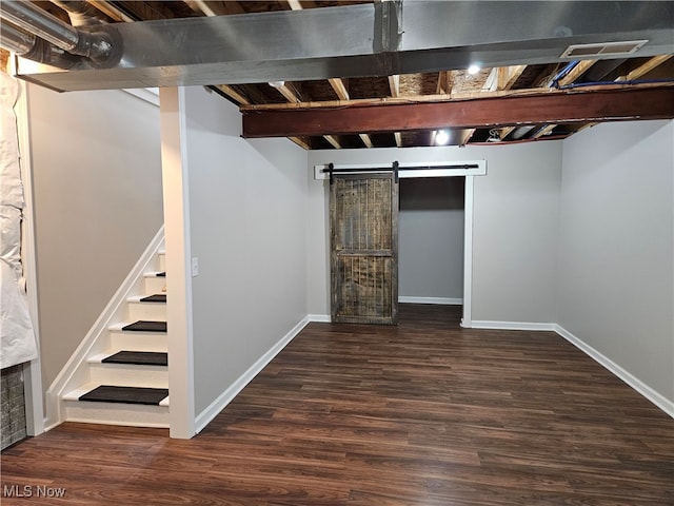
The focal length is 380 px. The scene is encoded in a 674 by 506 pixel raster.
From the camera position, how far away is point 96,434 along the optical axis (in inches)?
101

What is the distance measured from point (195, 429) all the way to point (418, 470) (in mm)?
1477

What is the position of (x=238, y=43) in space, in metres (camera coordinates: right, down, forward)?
(-0.45, -0.96, 1.72)

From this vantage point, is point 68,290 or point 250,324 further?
point 250,324

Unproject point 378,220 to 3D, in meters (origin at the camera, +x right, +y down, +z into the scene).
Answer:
(0.57, -0.44, 5.13)

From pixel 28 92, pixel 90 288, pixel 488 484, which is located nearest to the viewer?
pixel 488 484

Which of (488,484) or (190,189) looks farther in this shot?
(190,189)

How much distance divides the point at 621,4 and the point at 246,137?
268cm

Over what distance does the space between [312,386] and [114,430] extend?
4.90ft

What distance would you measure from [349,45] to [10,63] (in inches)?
79.4

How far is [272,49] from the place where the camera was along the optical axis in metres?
1.70

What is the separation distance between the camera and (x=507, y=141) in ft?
15.4

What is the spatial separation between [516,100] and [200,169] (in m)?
2.50

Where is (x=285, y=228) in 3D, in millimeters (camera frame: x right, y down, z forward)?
(-605, -293, 4465)

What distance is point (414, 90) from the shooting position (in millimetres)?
3299

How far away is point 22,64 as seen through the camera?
1918 millimetres

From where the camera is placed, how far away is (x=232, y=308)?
3.10m

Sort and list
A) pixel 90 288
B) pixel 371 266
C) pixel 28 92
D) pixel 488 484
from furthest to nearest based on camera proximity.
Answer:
pixel 371 266 → pixel 90 288 → pixel 28 92 → pixel 488 484

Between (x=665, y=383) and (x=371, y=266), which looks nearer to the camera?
(x=665, y=383)

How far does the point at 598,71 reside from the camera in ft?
9.11

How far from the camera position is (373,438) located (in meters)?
2.48

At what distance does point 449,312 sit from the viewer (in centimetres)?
593

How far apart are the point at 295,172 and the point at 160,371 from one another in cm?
287
